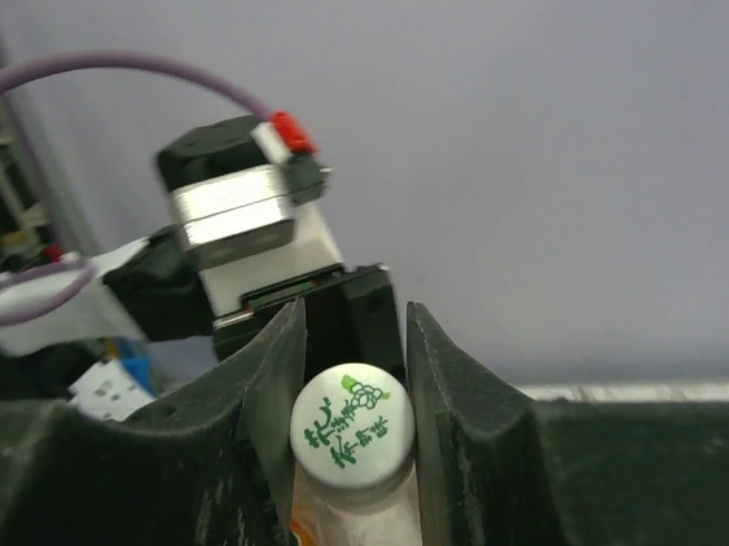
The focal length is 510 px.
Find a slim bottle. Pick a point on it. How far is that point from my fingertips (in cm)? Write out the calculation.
Where the fingertips would meet: pixel (360, 314), depth ≈ 14.9 cm
Slim bottle: pixel (352, 422), depth ≈ 10.8 cm
Forward = object depth - fingertip depth = 10.8 - 14.9 = -4.1 cm
Right of the fingertips ≈ 0.0 cm
Down from the fingertips ≈ 1.8 cm
Total distance = √(forward² + right² + down²) = √((-4.1)² + 0.0² + 1.8²) = 4.5 cm
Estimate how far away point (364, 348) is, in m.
0.215
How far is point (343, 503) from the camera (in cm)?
10.9
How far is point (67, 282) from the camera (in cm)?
37.5
